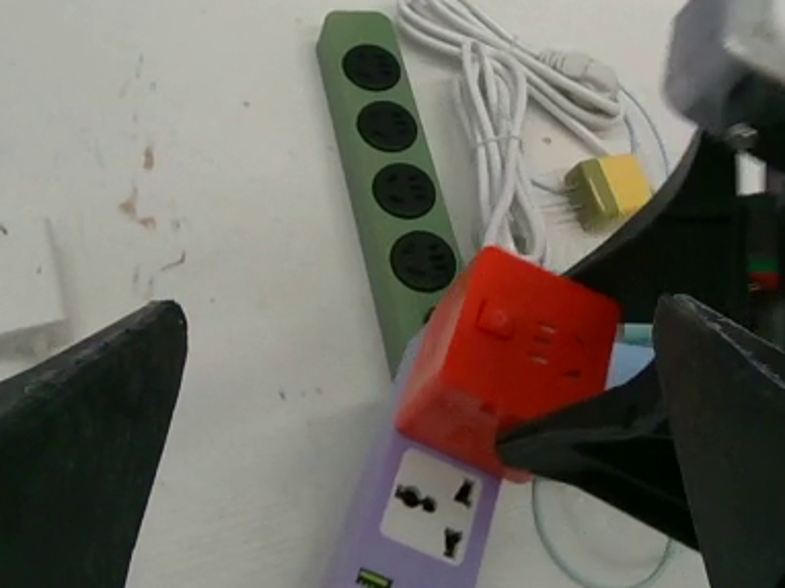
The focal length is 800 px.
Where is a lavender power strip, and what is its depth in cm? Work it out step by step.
Position in the image: (403, 568)
Edge pixels: (352, 501), (484, 548)
Size in the image = sqrt((484 - 352)^2 + (548 - 501)^2) = 140 px
True size: about 5.1 cm
Distance from the camera = focal length * true size / size in the image = 800 * 5.1 / 140 = 29.1 cm
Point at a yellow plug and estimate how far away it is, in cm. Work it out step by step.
Position in the image: (609, 188)
Edge pixels: (572, 206), (642, 171)
Size in the image = sqrt((642 - 572)^2 + (206 - 171)^2) = 78 px
True size: about 5.0 cm
Distance from the camera = focal length * true size / size in the image = 800 * 5.0 / 78 = 51.3 cm
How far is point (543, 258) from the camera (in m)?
0.487
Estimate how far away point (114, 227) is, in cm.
42.0
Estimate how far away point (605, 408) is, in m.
0.230
